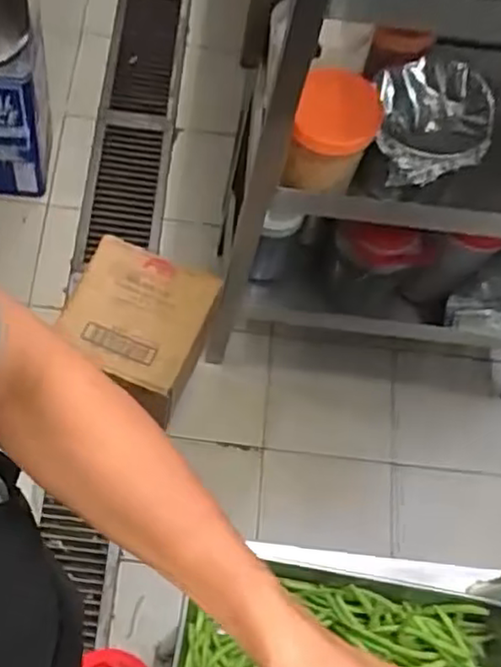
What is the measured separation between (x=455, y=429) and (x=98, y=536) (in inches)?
34.76

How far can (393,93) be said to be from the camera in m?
1.203

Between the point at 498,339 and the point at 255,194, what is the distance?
0.576 m

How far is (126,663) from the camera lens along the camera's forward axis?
40.98 inches

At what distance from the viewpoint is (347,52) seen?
1.211 metres

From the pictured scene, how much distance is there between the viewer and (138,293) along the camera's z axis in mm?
1310

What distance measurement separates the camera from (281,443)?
160.1 centimetres

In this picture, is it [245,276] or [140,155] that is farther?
[140,155]

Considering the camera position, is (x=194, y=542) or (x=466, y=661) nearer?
(x=194, y=542)

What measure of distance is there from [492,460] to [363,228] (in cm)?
67.0

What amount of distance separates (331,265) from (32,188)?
0.801m

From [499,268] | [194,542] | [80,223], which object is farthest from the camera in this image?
[80,223]

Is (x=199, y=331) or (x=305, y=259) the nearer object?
(x=199, y=331)

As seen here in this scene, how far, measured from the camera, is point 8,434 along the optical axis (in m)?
0.381

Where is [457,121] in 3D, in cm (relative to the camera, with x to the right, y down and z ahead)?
(31.1, -30.8, 122.5)

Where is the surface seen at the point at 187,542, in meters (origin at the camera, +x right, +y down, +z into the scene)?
(-0.036, 0.123, 0.373)

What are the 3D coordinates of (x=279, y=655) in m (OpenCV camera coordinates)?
(0.018, 0.185, 0.358)

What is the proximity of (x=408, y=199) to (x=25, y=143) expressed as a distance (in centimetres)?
90.5

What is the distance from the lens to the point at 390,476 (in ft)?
5.287

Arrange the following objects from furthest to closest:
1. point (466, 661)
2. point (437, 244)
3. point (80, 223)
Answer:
point (80, 223)
point (437, 244)
point (466, 661)

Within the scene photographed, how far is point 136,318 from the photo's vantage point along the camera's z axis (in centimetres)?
130.7

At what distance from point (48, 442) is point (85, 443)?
0.022 metres

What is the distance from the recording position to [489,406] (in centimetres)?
172.0
